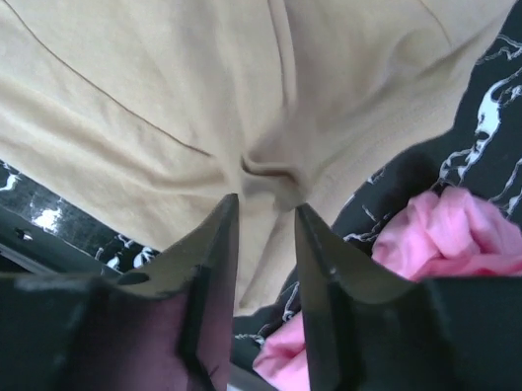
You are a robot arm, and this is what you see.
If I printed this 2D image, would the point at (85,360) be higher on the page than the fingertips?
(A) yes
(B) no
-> B
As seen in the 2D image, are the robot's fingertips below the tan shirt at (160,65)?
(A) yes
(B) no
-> A
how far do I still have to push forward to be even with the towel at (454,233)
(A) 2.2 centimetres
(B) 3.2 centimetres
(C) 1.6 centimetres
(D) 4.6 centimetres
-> B
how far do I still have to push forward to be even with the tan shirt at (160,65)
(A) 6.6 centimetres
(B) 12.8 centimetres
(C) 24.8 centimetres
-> A
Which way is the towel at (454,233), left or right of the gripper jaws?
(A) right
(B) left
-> A
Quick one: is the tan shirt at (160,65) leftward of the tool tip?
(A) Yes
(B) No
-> A
